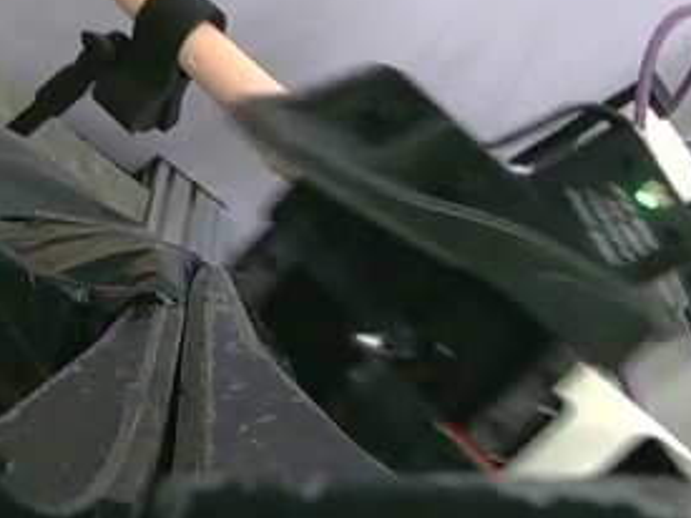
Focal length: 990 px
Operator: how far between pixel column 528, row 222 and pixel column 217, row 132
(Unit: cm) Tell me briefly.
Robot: The distance is about 68.6 cm.
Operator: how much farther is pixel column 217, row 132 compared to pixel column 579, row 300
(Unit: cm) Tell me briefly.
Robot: I'd say 66.8 cm.
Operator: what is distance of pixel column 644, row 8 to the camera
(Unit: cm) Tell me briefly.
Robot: Around 82.7 cm.
